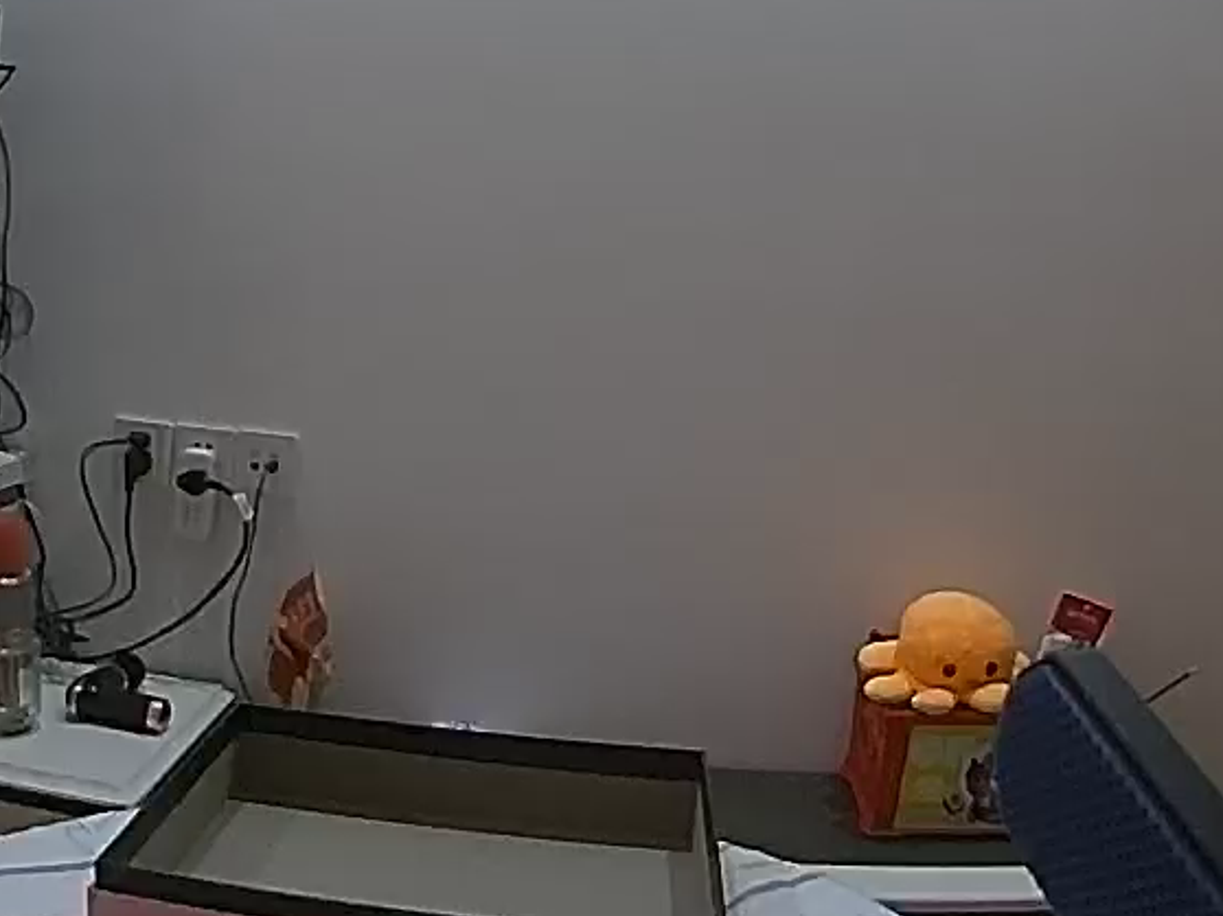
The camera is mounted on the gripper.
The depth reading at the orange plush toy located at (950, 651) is 1.404 meters.
